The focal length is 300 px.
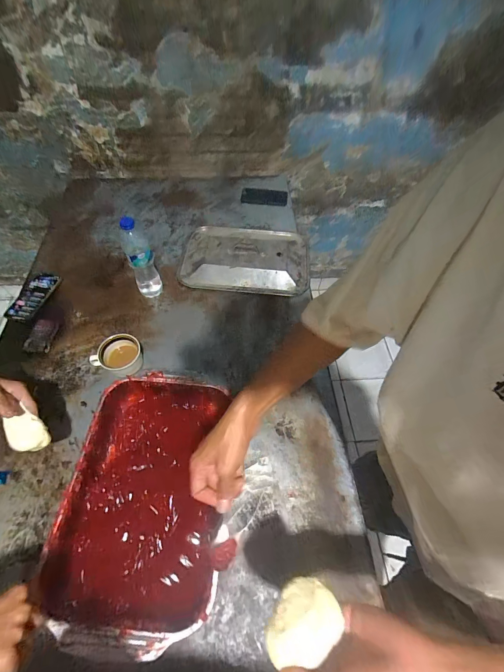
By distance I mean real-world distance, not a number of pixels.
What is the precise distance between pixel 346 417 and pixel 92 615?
1.215m

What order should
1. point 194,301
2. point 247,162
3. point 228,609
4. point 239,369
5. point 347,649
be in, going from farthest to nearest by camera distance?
point 247,162, point 194,301, point 239,369, point 228,609, point 347,649

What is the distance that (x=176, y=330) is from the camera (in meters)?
0.769

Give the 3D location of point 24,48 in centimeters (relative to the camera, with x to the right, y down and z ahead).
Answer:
(-61.2, -77.5, 81.9)

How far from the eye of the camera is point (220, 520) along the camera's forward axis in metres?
0.561

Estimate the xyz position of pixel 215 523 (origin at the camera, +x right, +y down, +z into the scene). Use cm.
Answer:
(-6.6, 34.3, 55.5)

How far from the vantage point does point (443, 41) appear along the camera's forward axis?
2.809ft

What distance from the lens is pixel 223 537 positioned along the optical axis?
1.789 feet

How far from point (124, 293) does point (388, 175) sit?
1.122 m

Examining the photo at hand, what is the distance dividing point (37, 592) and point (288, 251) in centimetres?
88.7

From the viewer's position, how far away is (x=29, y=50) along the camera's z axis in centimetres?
82.7

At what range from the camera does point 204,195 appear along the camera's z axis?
1.072 metres

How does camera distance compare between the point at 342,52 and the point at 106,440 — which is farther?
the point at 342,52

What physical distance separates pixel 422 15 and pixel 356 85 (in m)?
0.205

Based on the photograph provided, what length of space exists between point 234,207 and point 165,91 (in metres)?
0.387

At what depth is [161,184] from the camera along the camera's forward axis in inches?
47.11

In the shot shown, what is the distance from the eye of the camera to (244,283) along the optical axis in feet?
2.889

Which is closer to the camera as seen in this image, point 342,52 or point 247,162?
point 342,52

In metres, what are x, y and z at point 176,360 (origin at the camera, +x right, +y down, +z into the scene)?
(-0.178, 0.058, 0.718)

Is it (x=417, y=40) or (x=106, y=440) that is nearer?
(x=106, y=440)

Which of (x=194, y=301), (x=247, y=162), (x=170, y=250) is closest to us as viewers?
(x=194, y=301)

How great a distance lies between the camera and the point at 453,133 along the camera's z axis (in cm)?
109.6

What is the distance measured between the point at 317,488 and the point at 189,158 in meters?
1.181
